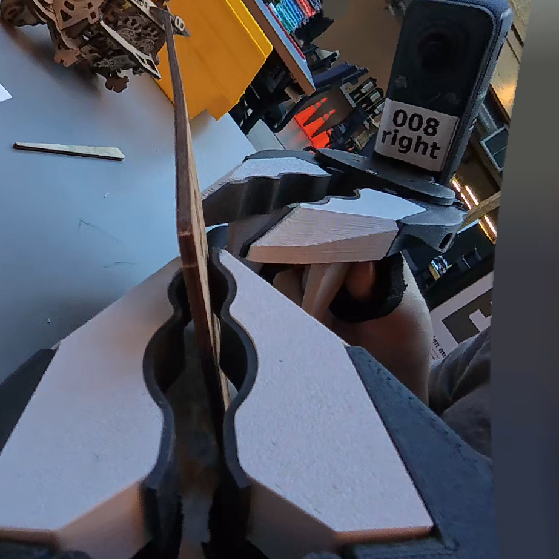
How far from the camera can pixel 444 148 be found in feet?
0.868

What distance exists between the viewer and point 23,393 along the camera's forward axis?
79 mm

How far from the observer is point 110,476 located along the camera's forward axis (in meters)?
0.067

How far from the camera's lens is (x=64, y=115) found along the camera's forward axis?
0.957 feet

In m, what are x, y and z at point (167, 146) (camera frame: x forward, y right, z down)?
(0.423, -0.101, -0.116)

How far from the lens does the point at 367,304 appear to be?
248mm

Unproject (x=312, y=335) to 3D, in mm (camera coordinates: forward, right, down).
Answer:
(101, 6, 11)

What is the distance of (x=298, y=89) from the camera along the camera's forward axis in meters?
1.757

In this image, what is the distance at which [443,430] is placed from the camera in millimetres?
82

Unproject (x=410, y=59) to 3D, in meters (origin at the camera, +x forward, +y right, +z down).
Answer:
(0.254, 0.060, -0.106)

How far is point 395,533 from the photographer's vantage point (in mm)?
65

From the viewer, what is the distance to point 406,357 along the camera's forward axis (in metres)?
0.311
